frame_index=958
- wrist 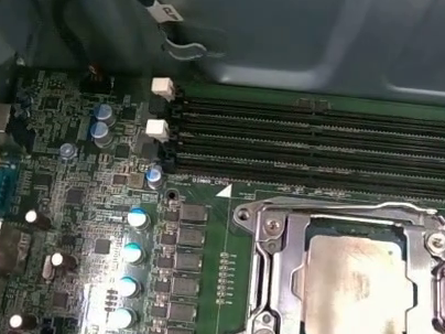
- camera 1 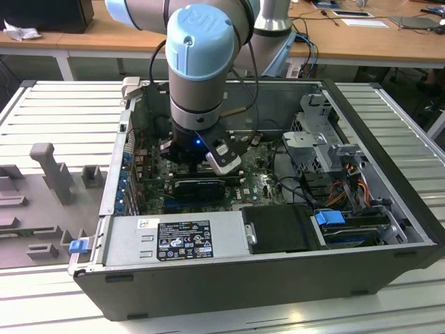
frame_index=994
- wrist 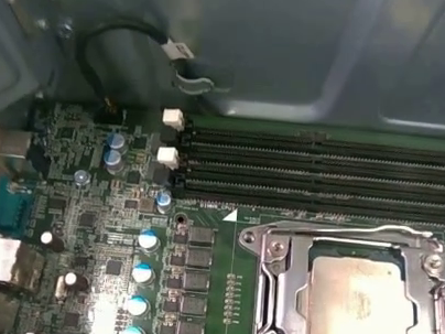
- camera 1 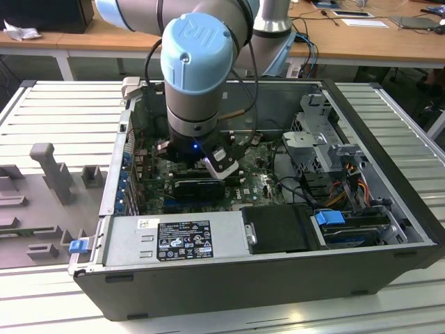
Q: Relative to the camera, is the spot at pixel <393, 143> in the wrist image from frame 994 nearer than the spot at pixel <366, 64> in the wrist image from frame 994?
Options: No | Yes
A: No
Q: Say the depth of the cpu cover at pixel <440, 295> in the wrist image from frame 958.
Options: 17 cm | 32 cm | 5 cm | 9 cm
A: 17 cm
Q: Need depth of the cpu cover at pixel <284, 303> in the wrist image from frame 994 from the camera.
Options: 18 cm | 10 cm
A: 18 cm
